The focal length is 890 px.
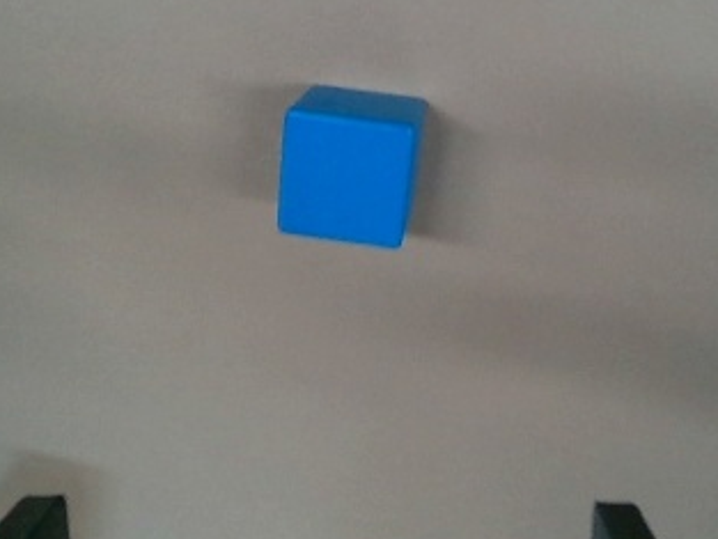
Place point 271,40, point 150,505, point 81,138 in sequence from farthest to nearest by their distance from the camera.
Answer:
point 150,505 > point 81,138 > point 271,40

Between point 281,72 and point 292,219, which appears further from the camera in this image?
point 281,72

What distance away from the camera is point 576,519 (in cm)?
43.6

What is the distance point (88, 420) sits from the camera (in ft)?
1.50

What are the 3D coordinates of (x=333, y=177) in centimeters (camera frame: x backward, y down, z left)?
(-33.3, -3.5, 0.9)

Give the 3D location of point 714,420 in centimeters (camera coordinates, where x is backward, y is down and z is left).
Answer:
(-40.4, 6.9, -16.2)

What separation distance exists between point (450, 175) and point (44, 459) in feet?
0.86

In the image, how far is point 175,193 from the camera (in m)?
0.40

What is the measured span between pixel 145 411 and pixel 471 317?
6.70 inches

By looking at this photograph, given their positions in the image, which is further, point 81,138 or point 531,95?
point 81,138

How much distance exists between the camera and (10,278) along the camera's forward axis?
0.43 metres

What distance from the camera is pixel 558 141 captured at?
14.32 inches

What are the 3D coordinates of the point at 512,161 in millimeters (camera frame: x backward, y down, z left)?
(-370, -46, -65)

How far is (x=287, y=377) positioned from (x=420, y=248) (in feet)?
0.31

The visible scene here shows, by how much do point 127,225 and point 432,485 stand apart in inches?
7.53

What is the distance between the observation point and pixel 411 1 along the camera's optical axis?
35.0 centimetres

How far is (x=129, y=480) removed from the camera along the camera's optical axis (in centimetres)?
46.9

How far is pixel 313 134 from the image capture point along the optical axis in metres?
0.33

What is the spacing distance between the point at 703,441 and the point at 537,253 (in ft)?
0.40

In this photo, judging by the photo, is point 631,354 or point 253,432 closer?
point 631,354

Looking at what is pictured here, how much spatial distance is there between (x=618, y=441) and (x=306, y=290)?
0.529 ft

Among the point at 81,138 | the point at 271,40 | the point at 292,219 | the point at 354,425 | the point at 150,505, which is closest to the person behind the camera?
the point at 292,219

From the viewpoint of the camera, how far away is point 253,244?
1.327ft
